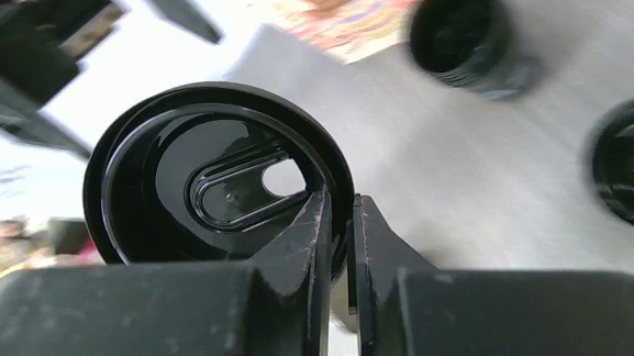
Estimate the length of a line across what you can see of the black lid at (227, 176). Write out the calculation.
True span ~ 8.3 cm
Edges: (88, 166), (351, 186)
Span in the image = sqrt((351 - 88)**2 + (186 - 166)**2) = 264 px
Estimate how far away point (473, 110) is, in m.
0.46
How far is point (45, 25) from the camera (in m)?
0.25
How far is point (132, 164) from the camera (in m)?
0.14
